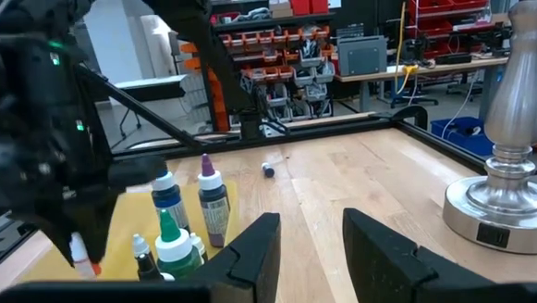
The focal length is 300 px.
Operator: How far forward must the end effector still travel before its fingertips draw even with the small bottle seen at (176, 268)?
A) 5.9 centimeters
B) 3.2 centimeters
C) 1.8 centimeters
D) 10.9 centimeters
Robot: D) 10.9 centimeters
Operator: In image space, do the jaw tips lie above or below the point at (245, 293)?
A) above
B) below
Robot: A) above
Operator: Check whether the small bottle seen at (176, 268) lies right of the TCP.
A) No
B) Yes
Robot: A) No
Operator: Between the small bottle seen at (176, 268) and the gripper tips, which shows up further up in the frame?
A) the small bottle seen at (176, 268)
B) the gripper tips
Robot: B) the gripper tips
